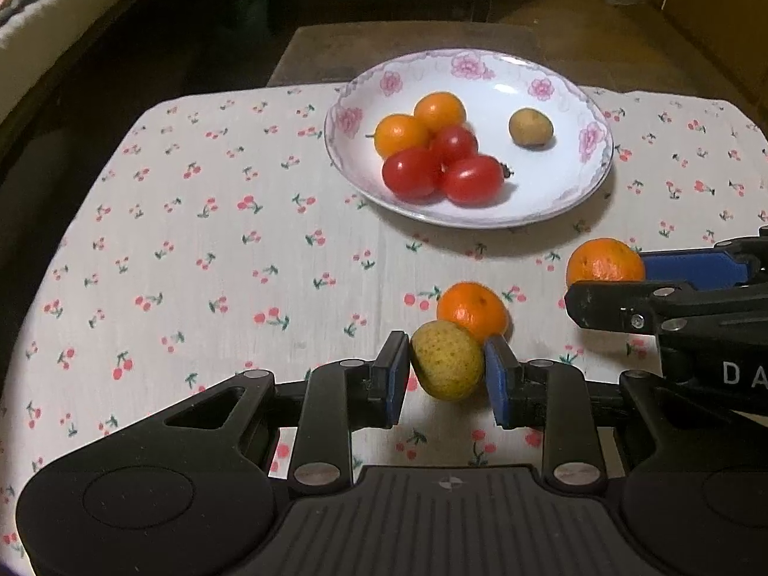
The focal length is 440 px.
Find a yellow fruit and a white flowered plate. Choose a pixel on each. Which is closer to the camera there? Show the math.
Yellow fruit: pixel (445, 354), depth ≈ 14.4 cm
White flowered plate: pixel (495, 85), depth ≈ 33.2 cm
Compare the depths: 14.4 < 33.2
Closer: yellow fruit
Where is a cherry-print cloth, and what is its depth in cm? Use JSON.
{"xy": [220, 250], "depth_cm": 23.8}
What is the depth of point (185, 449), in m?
0.060
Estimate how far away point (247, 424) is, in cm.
7.3
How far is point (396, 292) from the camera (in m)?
0.231
